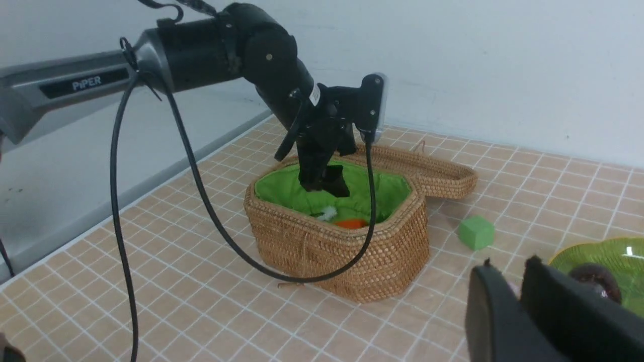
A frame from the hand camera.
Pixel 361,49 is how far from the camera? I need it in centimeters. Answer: I'd say 100.9 cm.
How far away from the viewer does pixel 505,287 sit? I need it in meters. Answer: Around 0.097 m.
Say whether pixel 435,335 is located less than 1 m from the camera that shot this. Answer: Yep.
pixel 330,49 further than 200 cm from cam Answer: Nope.
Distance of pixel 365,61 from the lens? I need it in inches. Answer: That's 39.9 in.
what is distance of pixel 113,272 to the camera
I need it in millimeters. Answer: It's roughly 795 mm from the lens.
